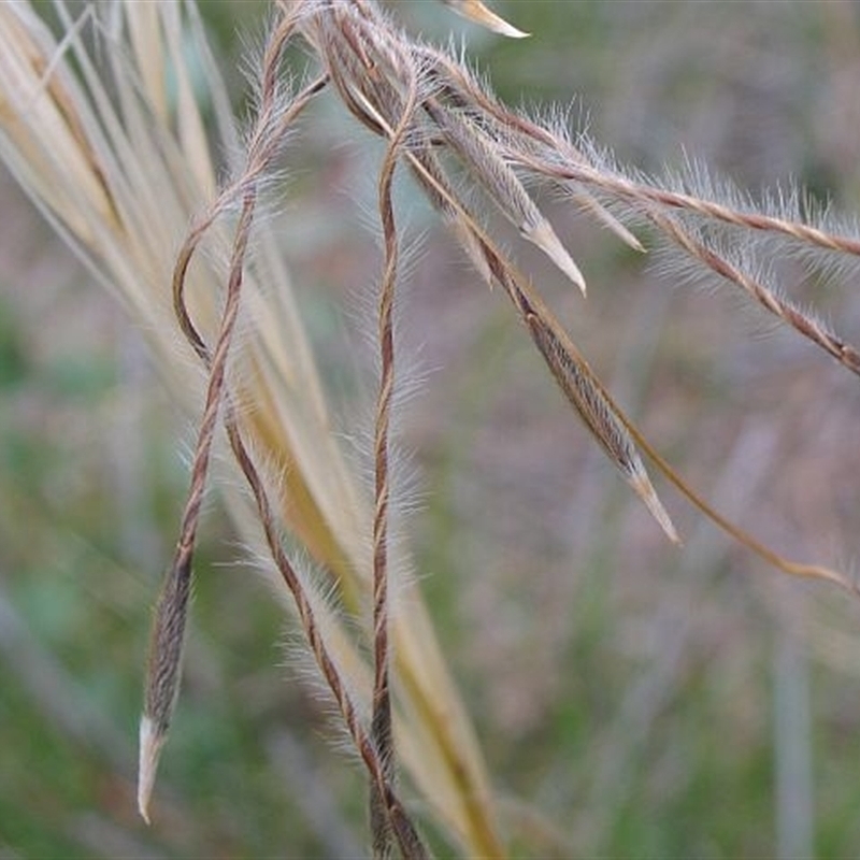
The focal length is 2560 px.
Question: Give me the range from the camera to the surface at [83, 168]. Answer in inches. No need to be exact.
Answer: About 4 inches

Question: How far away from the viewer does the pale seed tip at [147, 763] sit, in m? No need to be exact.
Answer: About 0.10 meters

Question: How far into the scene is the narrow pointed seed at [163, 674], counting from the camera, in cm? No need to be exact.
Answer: About 10 centimeters

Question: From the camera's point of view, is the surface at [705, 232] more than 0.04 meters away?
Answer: Yes

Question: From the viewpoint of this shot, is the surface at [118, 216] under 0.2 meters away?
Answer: Yes

